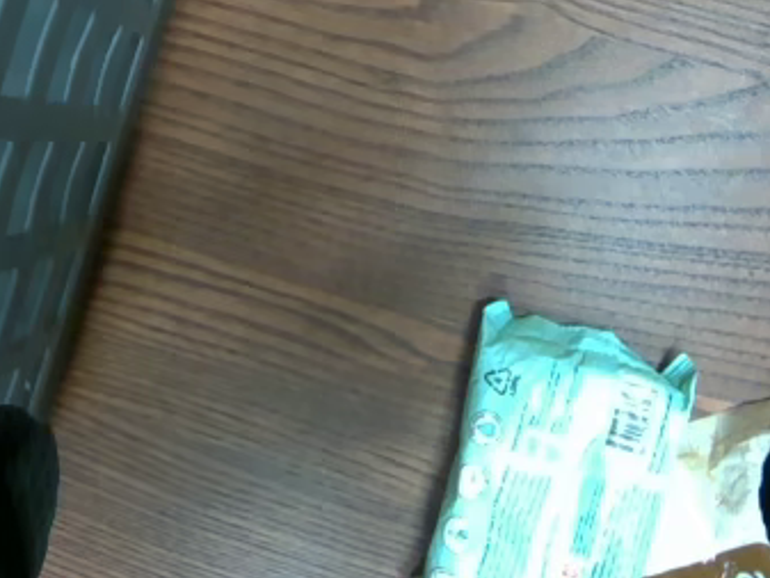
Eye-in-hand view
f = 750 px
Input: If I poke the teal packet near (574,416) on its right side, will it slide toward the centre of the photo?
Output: Yes
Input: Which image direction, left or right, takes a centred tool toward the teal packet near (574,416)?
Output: Right
